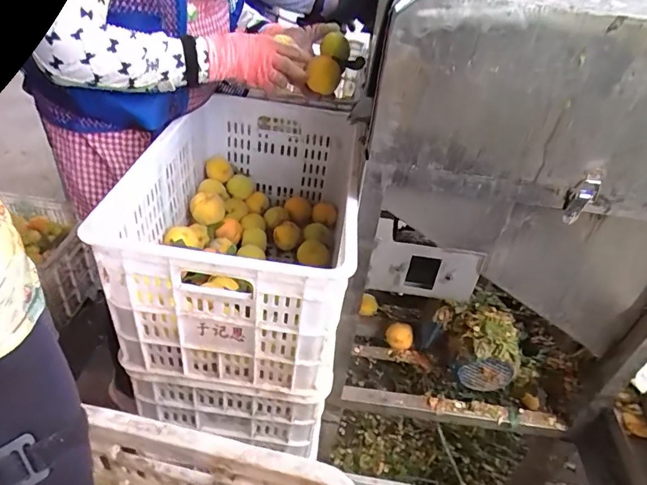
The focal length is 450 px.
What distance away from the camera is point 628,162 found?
2.238 feet

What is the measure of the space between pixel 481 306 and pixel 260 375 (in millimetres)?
582

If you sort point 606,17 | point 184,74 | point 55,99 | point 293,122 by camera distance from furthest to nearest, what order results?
point 293,122 → point 55,99 → point 184,74 → point 606,17

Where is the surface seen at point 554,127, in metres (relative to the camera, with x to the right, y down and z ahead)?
(0.319, -0.159, 0.621)

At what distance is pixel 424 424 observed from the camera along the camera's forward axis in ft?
4.98

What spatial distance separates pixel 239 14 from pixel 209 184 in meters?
0.35

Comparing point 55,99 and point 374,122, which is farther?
point 55,99

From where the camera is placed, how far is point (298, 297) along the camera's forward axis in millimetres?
607

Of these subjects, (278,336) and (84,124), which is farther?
(84,124)

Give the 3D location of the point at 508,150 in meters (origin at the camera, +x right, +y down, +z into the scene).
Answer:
(0.277, -0.138, 0.675)

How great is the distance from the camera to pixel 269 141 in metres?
1.01

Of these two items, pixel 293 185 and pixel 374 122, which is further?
pixel 293 185

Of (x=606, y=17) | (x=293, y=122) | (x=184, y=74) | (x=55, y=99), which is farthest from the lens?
(x=293, y=122)

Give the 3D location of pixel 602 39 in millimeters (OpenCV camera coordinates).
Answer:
(354, -258, 570)

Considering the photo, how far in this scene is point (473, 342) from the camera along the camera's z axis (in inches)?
40.80

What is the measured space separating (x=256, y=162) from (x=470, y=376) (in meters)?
0.71

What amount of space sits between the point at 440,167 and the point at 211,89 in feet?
1.61

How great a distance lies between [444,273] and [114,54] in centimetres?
64.8

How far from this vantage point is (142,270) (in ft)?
1.93

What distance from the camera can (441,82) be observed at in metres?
0.56

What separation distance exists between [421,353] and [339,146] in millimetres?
590

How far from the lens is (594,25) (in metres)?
0.54

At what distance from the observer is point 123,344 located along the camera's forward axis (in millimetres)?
722
